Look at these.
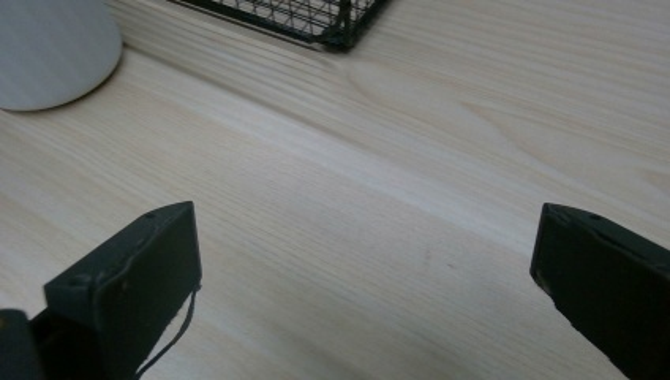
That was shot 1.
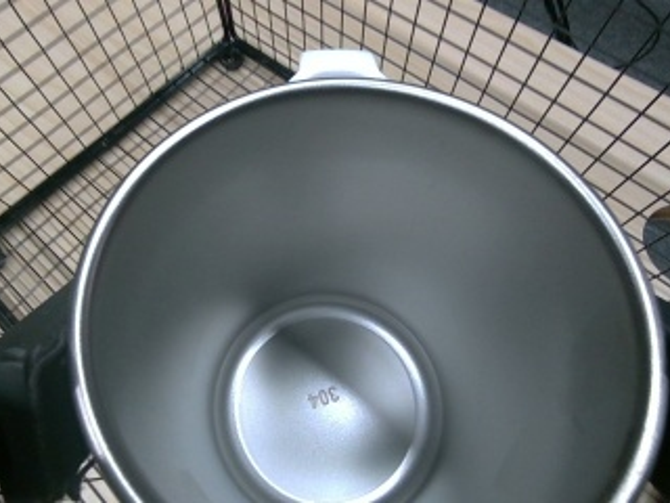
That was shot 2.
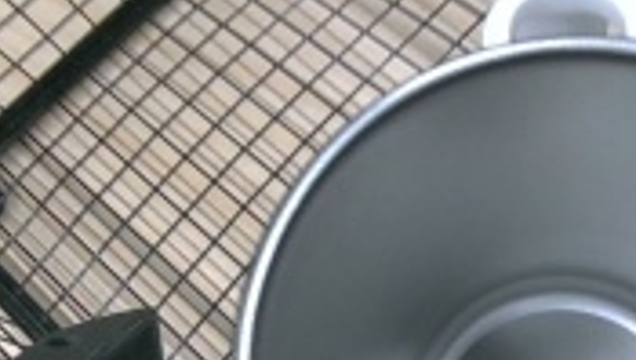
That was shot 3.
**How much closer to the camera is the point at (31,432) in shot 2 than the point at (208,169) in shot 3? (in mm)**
196

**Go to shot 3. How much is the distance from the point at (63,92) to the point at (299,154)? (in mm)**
83

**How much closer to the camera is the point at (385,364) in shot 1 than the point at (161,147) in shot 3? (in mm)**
143

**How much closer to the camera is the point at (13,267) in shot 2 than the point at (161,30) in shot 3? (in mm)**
54

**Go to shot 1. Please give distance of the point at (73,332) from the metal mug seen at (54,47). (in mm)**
169

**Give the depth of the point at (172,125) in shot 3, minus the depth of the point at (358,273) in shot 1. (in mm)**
129

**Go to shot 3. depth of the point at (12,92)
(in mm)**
282

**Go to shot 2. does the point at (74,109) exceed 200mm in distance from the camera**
Yes

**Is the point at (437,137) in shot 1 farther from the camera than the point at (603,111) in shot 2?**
No

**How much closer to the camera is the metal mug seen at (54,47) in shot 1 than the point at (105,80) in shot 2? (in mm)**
111

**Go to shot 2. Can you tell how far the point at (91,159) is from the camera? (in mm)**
250

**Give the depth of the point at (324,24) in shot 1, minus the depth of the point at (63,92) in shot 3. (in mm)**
-67

